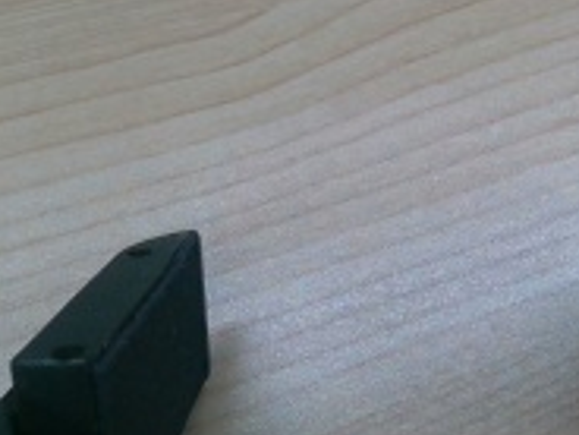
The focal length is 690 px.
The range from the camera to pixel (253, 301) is 11.4 centimetres.
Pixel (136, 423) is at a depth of 7.2 centimetres.
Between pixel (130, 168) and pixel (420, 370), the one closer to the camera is pixel (420, 370).
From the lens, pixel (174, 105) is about 13.7 centimetres away.
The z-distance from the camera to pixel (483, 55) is 13.8 centimetres.
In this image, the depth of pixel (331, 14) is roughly 14.7 centimetres.
